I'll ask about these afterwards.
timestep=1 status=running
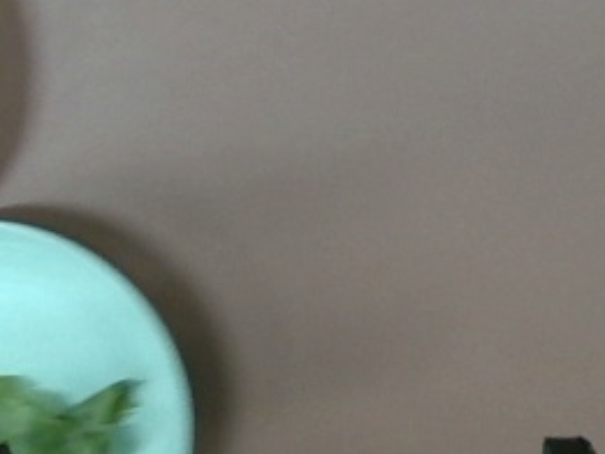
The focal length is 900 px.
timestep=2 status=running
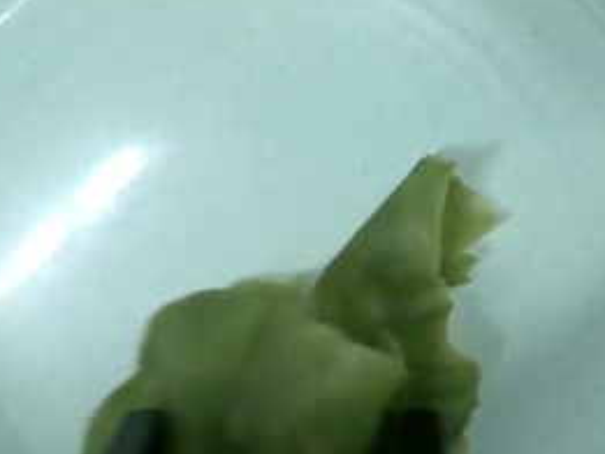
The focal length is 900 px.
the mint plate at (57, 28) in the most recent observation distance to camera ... 164mm
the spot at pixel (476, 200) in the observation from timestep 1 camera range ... 427mm
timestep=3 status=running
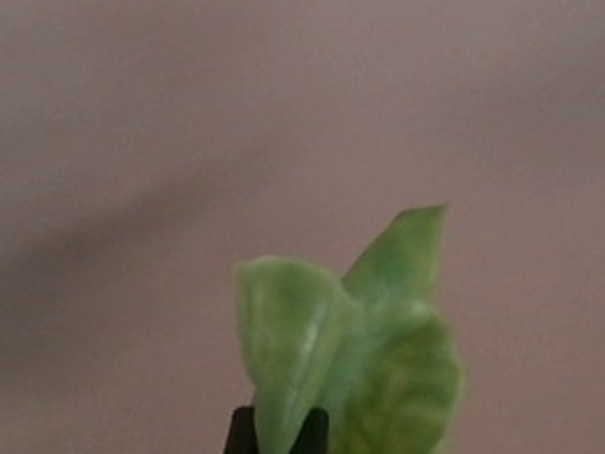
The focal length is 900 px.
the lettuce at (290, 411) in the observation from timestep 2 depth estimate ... 143mm
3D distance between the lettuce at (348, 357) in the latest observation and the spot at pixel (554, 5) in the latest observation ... 251mm
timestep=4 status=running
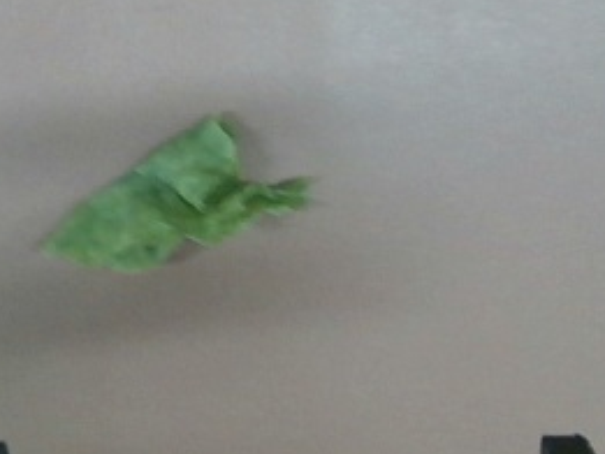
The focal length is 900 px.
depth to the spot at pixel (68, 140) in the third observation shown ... 375mm
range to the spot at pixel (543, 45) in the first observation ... 402mm
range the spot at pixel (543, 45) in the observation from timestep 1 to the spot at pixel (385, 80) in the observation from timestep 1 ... 74mm
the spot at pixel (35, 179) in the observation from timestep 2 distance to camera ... 170mm
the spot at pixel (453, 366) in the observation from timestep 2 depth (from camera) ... 156mm
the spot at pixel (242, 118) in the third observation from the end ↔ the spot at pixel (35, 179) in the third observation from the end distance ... 41mm
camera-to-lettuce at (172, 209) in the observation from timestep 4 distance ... 495mm
